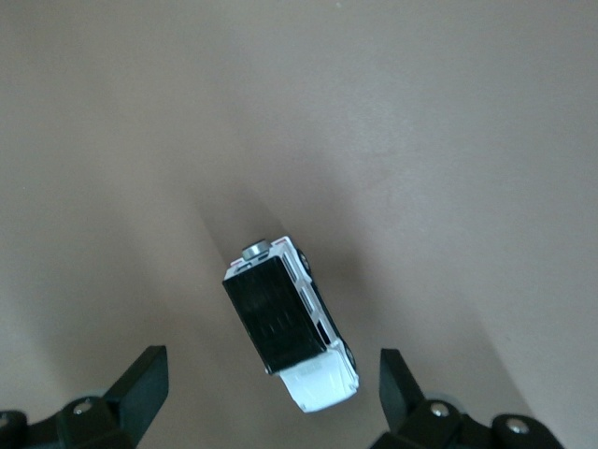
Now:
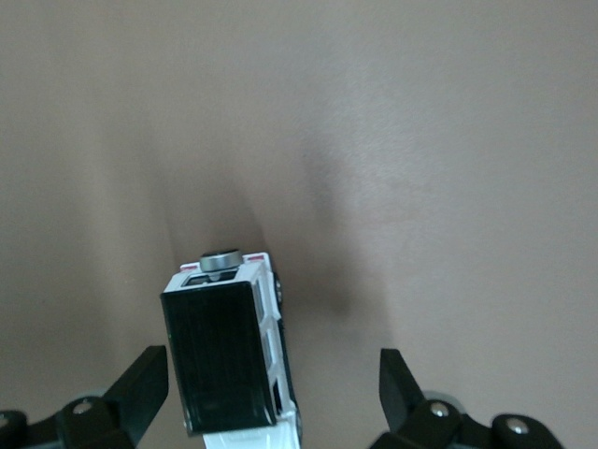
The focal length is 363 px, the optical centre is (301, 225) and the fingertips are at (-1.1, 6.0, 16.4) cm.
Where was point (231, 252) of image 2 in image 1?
[261, 241]
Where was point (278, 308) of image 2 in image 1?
[308, 273]
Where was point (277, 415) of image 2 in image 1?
[327, 345]
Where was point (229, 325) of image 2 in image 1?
[272, 286]
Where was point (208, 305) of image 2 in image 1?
[255, 279]
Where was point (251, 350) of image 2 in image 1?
[292, 301]
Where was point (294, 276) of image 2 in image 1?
[313, 247]
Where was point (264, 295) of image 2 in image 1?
[293, 264]
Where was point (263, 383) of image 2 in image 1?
[309, 323]
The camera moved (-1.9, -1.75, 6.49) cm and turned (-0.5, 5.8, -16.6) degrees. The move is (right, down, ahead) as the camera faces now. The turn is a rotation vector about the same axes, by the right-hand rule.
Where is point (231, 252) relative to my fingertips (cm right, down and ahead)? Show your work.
Match in image 1: (261, 241)
Lens distortion: small
Corrected for the turn = (261, 241) rotated by (0.5, -5.8, 16.6) degrees = (221, 220)
Shift in y = 220 - 252 = -32 px
Pixels from centre = 220 - 225 = -5 px
Depth = (focal length * move down - pixels from centre * move ahead) / shift = (363 * (-1.75) - (-5) * 6.49) / (-32) = (-635.25 - (-32.45)) / (-32) = -602.8 / (-32) = 18.8 cm
Right of the camera = (x - centre x) * depth / focal length = (231 - 301) * 18.8 / 363 = -3.6 cm
Down from the camera = (y - centre y) * depth / focal length = (252 - 225) * 18.8 / 363 = 1.4 cm
Offset = (right, down, depth) - fingertips = (-3.6, 1.4, 18.8) - (-1.1, 6.0, 16.4) = (-2.5, -4.6, 2.4) cm
Between the fingers? no
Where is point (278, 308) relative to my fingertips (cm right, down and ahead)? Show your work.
Match in image 1: (308, 273)
Lens distortion: small
Corrected for the turn = (308, 273) rotated by (0.5, -5.8, 16.6) degrees = (258, 265)
Shift in y = 265 - 308 = -43 px
Pixels from centre = 265 - 225 = 40 px
Depth = (focal length * move down - pixels from centre * move ahead) / shift = (363 * (-1.75) - 40 * 6.49) / (-43) = (-635.25 - 259.6) / (-43) = -894.85 / (-43) = 20.8 cm
Right of the camera = (x - centre x) * depth / focal length = (278 - 301) * 20.8 / 363 = -1.3 cm
Down from the camera = (y - centre y) * depth / focal length = (308 - 225) * 20.8 / 363 = 4.8 cm
Offset = (right, down, depth) - fingertips = (-1.3, 4.8, 20.8) - (-1.1, 6.0, 16.4) = (-0.2, -1.2, 4.4) cm
Between the fingers? no
